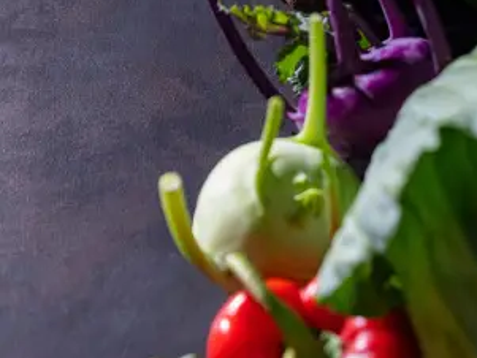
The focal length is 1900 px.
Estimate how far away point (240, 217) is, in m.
0.734
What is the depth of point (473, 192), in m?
0.632
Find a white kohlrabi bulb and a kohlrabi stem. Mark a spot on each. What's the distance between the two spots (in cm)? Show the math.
White kohlrabi bulb: at (268, 194), depth ~ 73.2 cm
Kohlrabi stem: at (225, 19), depth ~ 79.7 cm
Difference across the image ~ 7.4 cm
Depth difference = 79.7 - 73.2 = 6.5 cm
Total distance = sqrt(difference across the image**2 + depth difference**2) = sqrt(7.4**2 + 6.5**2) = 9.8 cm
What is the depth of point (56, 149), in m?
0.833
